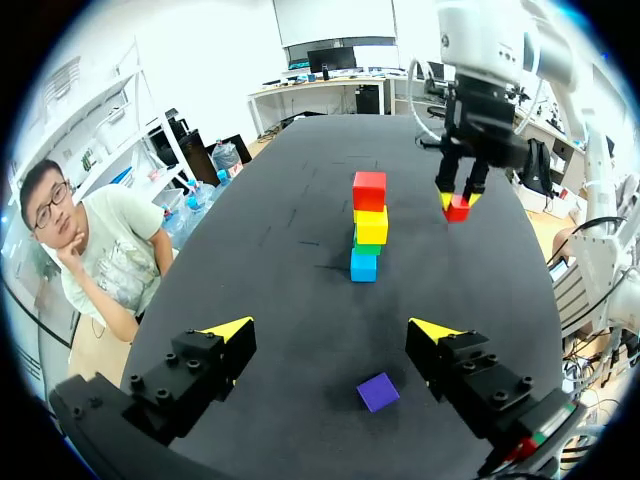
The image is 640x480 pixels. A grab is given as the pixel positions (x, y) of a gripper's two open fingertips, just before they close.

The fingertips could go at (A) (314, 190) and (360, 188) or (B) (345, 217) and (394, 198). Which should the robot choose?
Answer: B

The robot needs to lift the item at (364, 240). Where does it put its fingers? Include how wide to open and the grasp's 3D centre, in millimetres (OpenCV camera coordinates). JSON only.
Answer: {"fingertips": [[343, 210], [396, 209]], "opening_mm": 55, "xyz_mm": [42, -36, 214]}

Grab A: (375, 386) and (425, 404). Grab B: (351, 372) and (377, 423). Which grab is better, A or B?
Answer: B

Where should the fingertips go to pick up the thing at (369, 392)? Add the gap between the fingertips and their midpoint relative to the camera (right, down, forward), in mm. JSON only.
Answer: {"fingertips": [[353, 404], [398, 379]], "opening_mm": 52, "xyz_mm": [47, 147, 168]}

